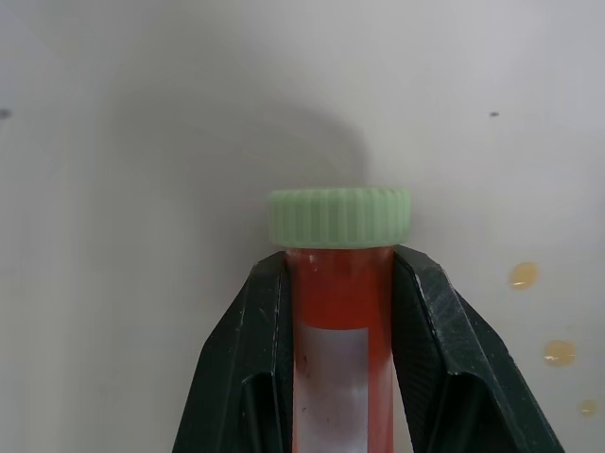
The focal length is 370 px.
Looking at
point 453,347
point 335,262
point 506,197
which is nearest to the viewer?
point 453,347

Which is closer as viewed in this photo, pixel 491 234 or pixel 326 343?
pixel 326 343

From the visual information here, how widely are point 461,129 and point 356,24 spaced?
0.133ft

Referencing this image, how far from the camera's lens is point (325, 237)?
79 mm

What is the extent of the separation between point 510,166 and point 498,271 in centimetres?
3.1

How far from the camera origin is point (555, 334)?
11.6cm

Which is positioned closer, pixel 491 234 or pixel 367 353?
pixel 367 353

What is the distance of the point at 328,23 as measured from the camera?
3.87 inches

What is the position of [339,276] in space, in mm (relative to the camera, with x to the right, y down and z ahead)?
(7, 11, 82)

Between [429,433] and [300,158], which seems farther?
[300,158]

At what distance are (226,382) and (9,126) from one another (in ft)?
0.315

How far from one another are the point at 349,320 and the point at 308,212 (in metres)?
0.026

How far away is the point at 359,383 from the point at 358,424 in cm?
1.1

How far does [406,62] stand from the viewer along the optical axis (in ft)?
0.333

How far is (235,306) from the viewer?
0.073 meters

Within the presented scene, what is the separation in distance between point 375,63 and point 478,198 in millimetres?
48

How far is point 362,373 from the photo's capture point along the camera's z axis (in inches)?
3.39

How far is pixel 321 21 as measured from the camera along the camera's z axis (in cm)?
9.8

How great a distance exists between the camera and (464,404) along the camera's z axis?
0.060 metres

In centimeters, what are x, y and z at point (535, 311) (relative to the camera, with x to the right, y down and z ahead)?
(7.0, 2.6, 11.4)

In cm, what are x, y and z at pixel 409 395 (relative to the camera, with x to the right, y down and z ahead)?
(2.1, 3.4, 7.7)

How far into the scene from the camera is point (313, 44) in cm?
9.9

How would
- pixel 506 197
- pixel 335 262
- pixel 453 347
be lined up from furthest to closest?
pixel 506 197, pixel 335 262, pixel 453 347
